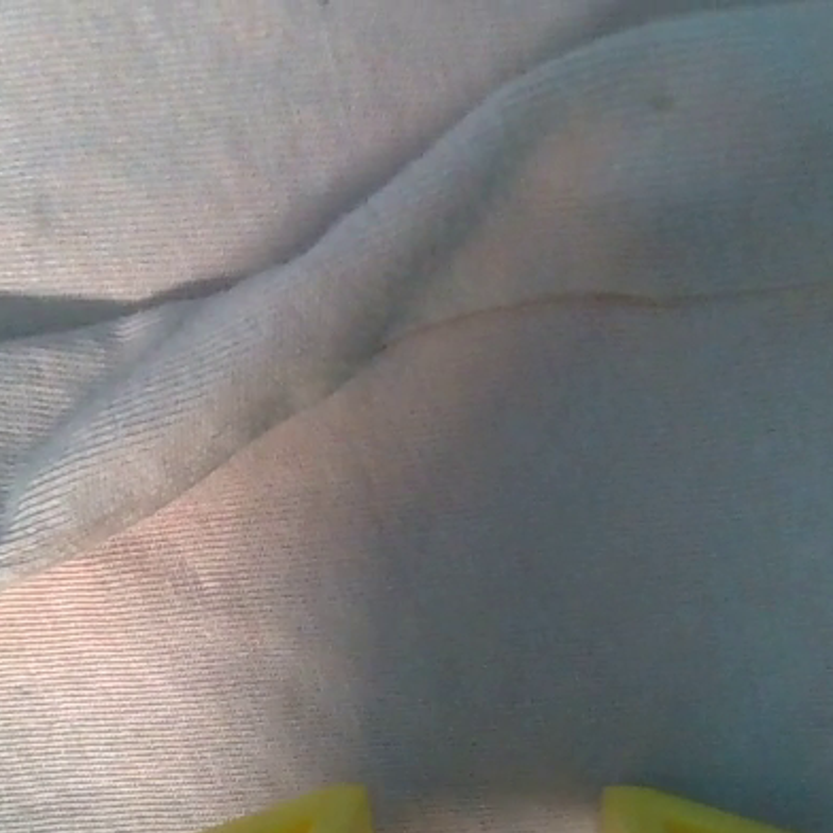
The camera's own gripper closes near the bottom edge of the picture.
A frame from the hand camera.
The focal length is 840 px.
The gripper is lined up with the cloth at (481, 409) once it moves 1 mm left and 44 mm up.
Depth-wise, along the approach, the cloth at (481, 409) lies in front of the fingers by 16 mm.
